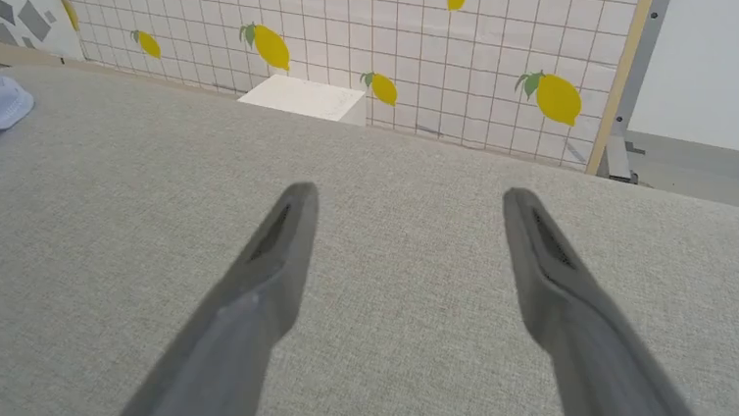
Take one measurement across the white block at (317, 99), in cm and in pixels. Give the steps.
Physical size ≈ 24.0 cm
Opposite edges: (255, 87), (363, 109)
Size in pixels = √((363 - 255)² + (109 - 87)²) = 110 px
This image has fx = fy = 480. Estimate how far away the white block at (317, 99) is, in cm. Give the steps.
Depth = focal length × physical size / size in pixels = 480 × 24.0 / 110 = 104.7 cm
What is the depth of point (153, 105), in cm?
46.5
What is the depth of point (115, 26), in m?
1.158
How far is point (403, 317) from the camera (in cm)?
25.6
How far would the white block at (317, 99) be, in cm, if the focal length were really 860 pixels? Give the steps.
Depth = focal length × physical size / size in pixels = 860 × 24.0 / 110 = 187.6 cm
